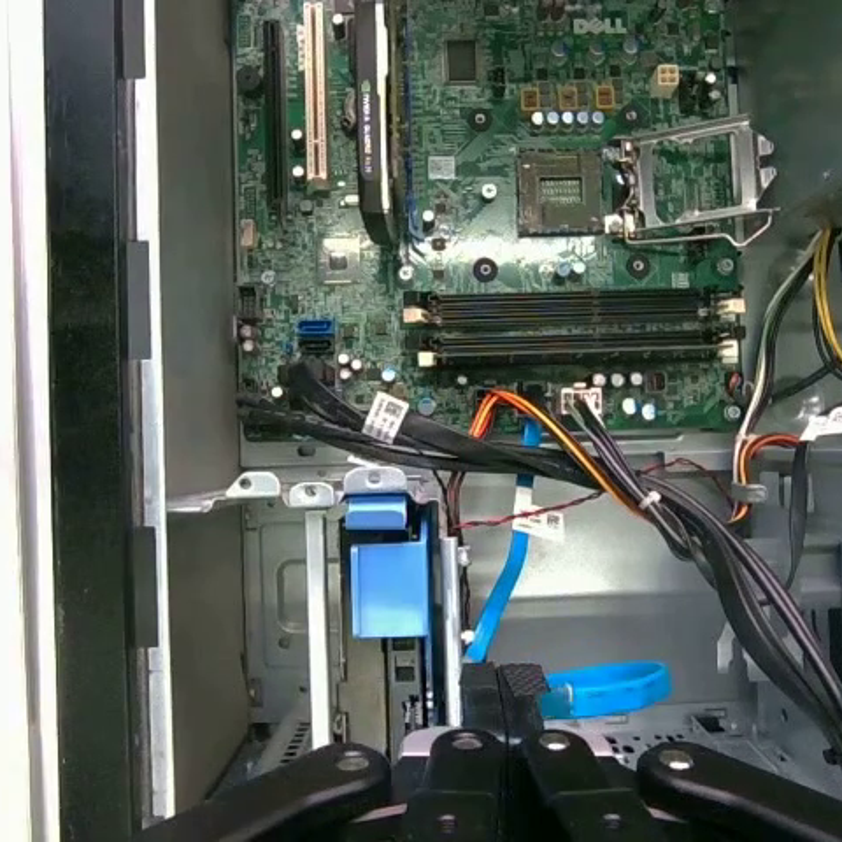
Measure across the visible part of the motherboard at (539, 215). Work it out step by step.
Actual size ≈ 24.0 cm
Endpoints: (237, 215), (741, 215)
Size in the image = 741 − 237 = 504 px
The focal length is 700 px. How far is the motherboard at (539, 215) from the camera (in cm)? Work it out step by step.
Depth = focal length × actual size / size in the image = 700 × 24.0 / 504 = 33.3 cm
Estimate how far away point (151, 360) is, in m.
0.19
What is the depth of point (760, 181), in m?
0.32
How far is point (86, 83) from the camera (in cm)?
18.1
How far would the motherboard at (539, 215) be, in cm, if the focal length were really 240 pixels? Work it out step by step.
Depth = focal length × actual size / size in the image = 240 × 24.0 / 504 = 11.4 cm
